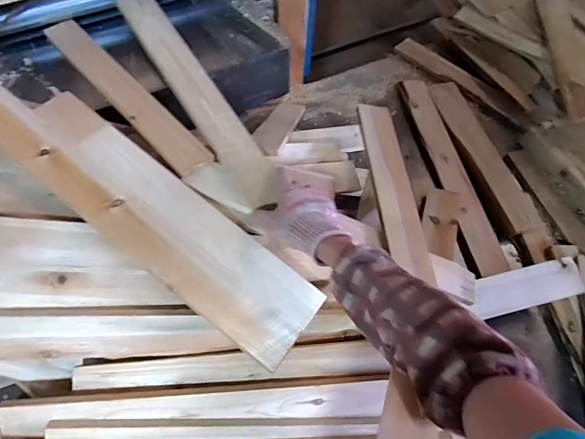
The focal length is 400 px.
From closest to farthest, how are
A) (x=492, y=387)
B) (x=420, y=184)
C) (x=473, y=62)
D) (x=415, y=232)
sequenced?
(x=492, y=387) < (x=415, y=232) < (x=420, y=184) < (x=473, y=62)

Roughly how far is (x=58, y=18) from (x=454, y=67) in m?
0.976

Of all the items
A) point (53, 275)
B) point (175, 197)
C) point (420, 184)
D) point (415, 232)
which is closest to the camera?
point (53, 275)

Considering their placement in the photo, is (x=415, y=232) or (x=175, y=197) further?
(x=415, y=232)

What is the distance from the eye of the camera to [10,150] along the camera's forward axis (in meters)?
0.560

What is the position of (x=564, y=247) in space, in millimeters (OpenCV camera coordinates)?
(569, 58, 825)

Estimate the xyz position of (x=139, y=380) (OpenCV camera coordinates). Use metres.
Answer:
(-0.213, 0.224, 0.550)

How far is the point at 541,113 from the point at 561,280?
529 mm

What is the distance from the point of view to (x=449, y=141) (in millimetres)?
984

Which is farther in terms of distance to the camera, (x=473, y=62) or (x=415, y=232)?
(x=473, y=62)

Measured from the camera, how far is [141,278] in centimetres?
53.8

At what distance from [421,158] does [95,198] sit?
73.2cm

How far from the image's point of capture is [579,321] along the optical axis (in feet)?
2.422

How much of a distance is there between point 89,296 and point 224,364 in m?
0.207

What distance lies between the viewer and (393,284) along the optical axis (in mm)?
435

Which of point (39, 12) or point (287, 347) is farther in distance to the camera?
point (39, 12)

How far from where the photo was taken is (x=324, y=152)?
0.786m

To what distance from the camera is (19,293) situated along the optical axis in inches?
19.90

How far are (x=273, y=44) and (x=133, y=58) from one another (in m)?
0.267

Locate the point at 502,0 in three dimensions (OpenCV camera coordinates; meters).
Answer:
(0.637, -0.664, 1.198)

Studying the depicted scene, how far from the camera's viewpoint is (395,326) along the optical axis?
41.9 cm

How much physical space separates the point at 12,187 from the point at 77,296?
181 mm

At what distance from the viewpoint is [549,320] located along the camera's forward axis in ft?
2.513
